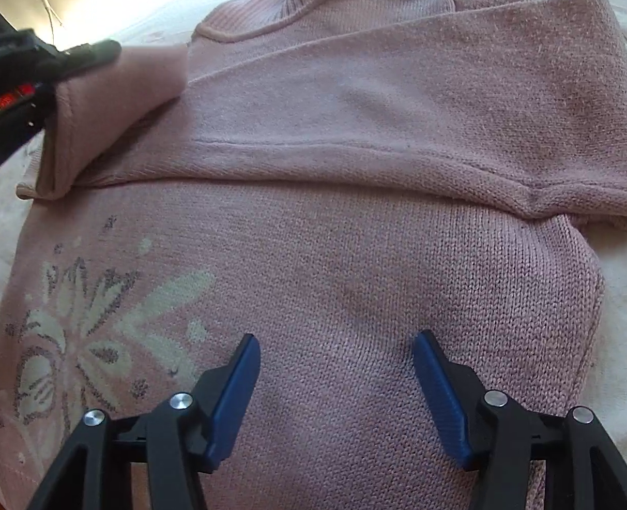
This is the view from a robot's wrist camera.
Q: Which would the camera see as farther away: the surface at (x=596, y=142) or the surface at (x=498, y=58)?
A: surface at (x=498, y=58)
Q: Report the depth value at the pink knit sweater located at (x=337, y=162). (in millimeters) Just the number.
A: 147
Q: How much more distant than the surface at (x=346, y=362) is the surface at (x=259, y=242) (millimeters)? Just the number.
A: 37
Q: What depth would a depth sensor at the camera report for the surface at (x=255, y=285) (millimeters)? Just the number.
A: 140
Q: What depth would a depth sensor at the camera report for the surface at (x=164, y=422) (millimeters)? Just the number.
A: 66
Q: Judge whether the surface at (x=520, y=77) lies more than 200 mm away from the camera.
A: no
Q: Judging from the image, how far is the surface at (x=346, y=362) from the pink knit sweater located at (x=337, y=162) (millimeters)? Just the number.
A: 91
